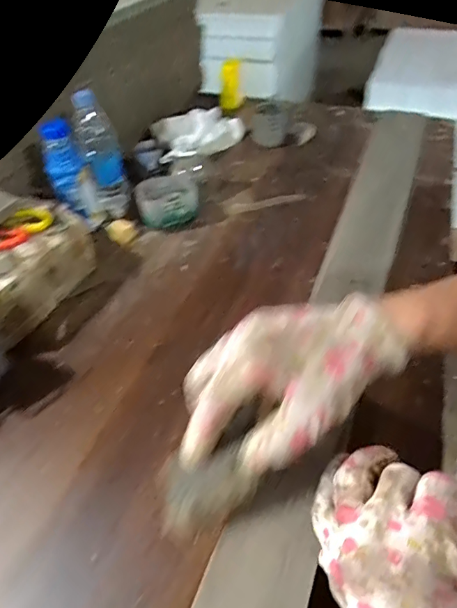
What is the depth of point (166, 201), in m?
0.805
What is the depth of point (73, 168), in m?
0.731
